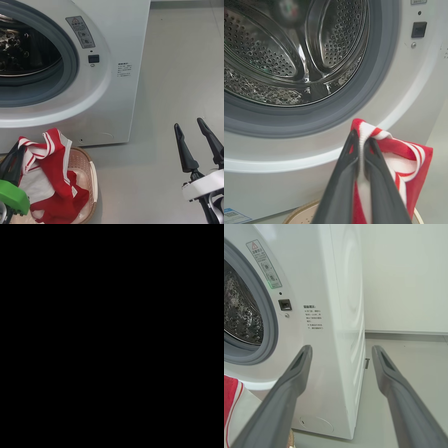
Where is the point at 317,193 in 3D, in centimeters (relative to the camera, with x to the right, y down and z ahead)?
(-5.1, 22.6, 41.6)

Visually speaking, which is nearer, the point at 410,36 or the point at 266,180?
the point at 410,36

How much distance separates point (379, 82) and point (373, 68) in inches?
1.10

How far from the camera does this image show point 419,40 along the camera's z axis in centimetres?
21.8

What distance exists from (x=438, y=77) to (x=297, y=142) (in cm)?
29.1

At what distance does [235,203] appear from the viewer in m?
0.36

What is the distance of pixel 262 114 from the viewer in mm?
297

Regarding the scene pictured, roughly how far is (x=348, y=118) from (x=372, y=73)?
0.316 ft

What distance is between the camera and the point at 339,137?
0.32 metres

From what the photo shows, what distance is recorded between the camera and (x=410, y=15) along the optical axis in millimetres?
197

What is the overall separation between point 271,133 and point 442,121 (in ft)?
2.48

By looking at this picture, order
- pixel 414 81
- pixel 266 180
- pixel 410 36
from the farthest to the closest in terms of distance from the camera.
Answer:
1. pixel 266 180
2. pixel 414 81
3. pixel 410 36

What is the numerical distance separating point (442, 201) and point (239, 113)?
585 mm

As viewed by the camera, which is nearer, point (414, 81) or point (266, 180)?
point (414, 81)

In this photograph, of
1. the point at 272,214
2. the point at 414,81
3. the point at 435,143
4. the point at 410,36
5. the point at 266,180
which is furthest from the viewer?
the point at 435,143

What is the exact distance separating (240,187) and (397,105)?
359mm

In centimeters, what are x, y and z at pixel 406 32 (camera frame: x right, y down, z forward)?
(10.3, -11.7, 21.1)

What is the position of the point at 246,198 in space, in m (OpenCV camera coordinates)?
(-0.200, 0.194, 0.357)

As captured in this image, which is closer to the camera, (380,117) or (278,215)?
(380,117)

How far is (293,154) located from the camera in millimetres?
325

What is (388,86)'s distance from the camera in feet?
0.87

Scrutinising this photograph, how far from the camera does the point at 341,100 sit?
11.35 inches

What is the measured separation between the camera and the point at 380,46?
0.709 ft
